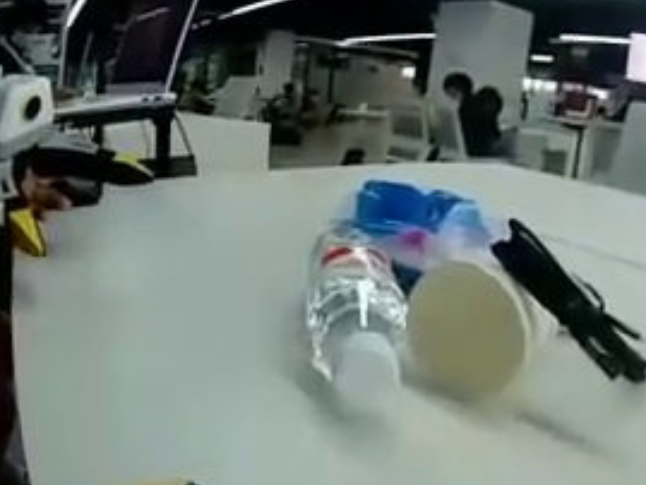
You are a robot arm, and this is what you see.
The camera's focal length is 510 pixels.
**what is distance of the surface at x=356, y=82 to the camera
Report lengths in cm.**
About 532.1 cm.

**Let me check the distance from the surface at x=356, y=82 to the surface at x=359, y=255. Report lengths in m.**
Around 5.296 m.

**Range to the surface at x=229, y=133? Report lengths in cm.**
Somewhere near 235.2 cm.

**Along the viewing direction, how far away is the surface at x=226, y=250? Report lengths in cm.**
Close to 50.6 cm.

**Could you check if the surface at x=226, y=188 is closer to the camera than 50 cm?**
No.

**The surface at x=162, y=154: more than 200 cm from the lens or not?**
No.

